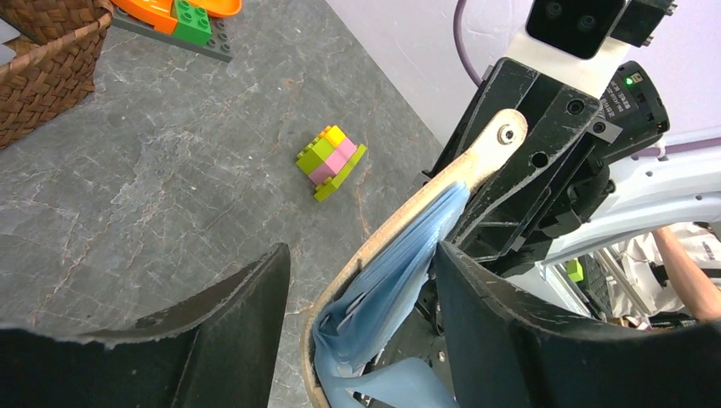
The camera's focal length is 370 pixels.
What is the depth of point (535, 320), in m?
0.071
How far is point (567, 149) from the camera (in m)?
0.188
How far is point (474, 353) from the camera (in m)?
0.093
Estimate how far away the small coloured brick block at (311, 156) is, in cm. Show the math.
Physical size ≈ 4.2 cm
Opposite edges: (300, 168), (327, 141)
Size in the image = √((327 - 300)² + (168 - 141)²) = 38 px
Distance from the camera = focal length · physical size / size in the image = 370 · 4.2 / 38 = 40.9 cm
